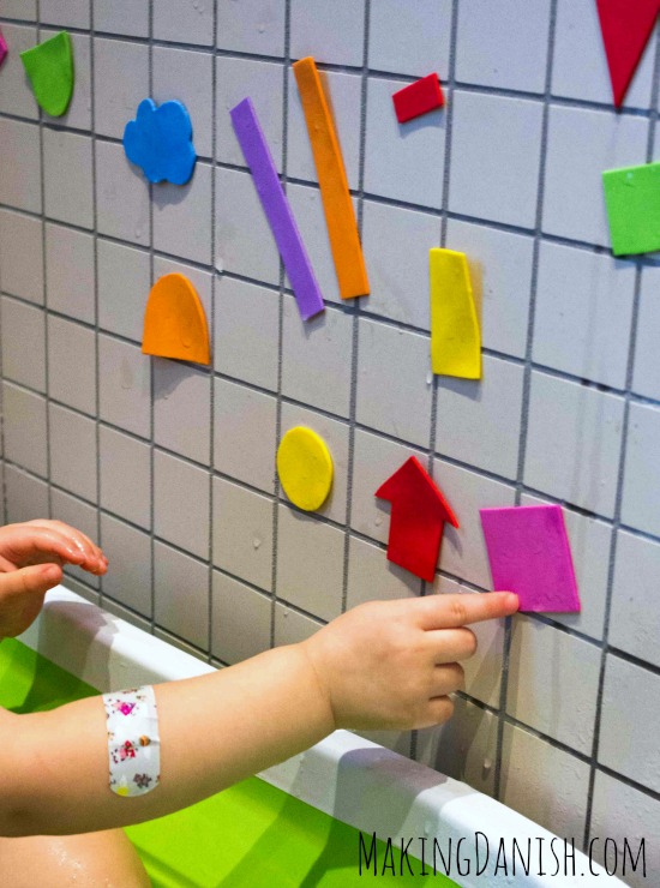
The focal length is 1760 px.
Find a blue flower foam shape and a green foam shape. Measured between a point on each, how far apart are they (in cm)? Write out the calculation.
Blue flower foam shape: pixel (161, 142), depth ≈ 112.7 cm
Green foam shape: pixel (51, 73), depth ≈ 119.6 cm
Offset in the image plane ≈ 10.0 cm
Depth offset = 119.6 - 112.7 = 6.9 cm
Distance = sqrt(offset in the image plane^2 + depth offset^2) = sqrt(10.0^2 + 6.9^2) = 12.1 cm
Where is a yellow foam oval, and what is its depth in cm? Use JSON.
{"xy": [305, 468], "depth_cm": 109.8}
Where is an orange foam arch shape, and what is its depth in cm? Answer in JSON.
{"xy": [175, 322], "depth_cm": 115.9}
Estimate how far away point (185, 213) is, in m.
1.130
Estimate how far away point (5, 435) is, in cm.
136.2
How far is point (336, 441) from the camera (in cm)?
107.8
